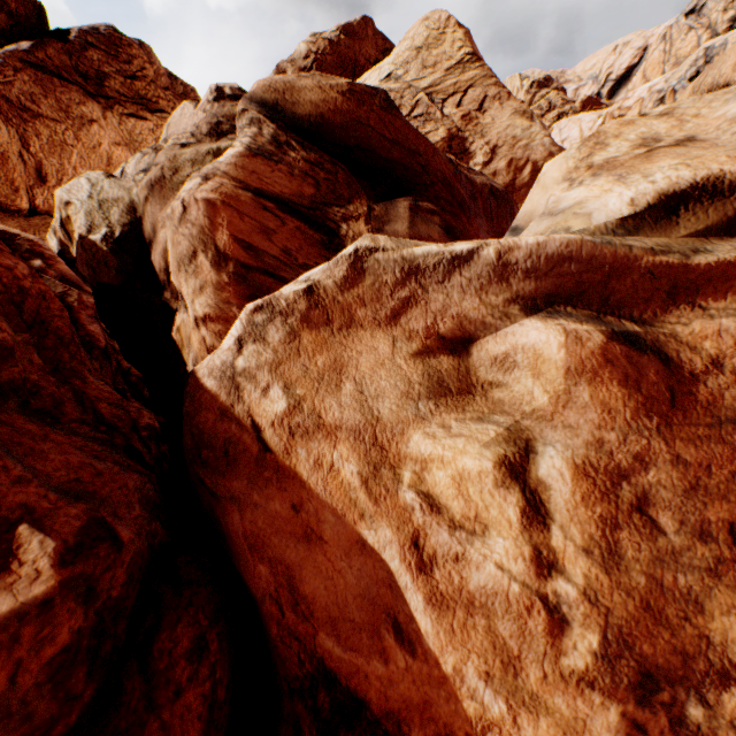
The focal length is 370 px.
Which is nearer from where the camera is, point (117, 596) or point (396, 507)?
point (117, 596)

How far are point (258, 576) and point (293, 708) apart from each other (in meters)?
1.63

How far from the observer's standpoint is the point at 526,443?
425 cm

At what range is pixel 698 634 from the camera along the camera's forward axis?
3.81 m

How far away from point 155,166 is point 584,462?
13.7 metres

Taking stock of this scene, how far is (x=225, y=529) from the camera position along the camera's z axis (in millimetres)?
5168

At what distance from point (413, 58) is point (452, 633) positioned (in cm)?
4734

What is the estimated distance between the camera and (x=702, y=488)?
3867 millimetres

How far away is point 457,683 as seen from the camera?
416 centimetres

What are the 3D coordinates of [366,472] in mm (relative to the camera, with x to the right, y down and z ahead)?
(-22, 1322, 4676)

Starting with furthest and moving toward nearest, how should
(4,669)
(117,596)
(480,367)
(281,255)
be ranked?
1. (281,255)
2. (480,367)
3. (117,596)
4. (4,669)

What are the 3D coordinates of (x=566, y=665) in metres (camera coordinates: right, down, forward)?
(2.12, 3.18, 3.94)

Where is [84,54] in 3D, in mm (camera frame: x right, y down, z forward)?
(-20389, -22540, 26469)

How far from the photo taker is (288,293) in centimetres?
543

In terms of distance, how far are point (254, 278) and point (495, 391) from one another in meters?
5.48

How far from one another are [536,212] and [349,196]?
5.30 m

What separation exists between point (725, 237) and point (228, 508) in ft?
22.6

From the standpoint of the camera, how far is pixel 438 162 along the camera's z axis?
35.7 ft

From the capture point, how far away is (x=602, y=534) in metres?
3.98

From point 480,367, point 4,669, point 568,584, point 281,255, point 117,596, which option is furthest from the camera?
point 281,255

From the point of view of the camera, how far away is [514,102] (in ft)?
112

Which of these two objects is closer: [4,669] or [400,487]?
[4,669]

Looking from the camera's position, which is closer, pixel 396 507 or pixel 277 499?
pixel 396 507
